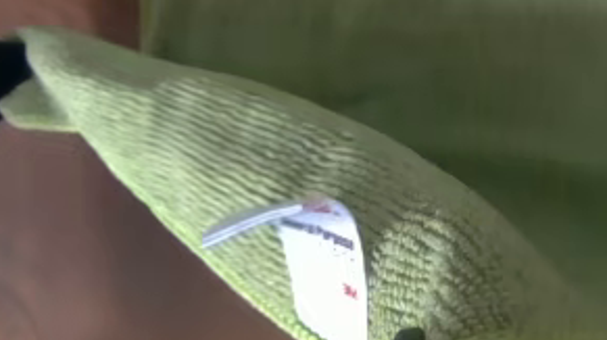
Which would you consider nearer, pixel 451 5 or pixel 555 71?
pixel 555 71

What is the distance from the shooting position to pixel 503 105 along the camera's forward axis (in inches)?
6.94

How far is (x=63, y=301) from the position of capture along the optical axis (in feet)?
1.725

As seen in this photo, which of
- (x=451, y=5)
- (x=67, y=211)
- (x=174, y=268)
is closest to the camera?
(x=451, y=5)

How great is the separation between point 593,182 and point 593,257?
0.060 feet

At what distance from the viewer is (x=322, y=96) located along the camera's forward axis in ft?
0.788

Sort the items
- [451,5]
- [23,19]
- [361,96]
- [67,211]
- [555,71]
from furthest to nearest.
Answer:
[23,19]
[67,211]
[361,96]
[451,5]
[555,71]

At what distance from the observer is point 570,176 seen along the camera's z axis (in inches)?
6.32

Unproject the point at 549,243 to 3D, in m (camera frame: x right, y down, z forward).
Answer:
(0.061, 0.018, 0.161)

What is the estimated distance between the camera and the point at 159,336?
391 millimetres

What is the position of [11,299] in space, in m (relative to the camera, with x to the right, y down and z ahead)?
(-0.246, 0.110, 0.648)

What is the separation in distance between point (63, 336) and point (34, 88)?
28.2cm

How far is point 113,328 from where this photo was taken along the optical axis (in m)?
0.448

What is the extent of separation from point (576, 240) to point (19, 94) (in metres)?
0.238

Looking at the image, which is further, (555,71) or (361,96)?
(361,96)

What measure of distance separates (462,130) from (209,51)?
14.6cm

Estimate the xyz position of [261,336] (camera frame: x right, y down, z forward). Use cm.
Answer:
(-1.6, 7.1, 30.1)

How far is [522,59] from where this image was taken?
17.0 cm

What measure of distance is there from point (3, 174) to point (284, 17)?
45.0cm

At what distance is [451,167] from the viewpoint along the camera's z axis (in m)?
0.192

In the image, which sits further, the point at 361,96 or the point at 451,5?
the point at 361,96

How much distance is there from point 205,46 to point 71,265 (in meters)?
0.256

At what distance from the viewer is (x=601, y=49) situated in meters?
0.151
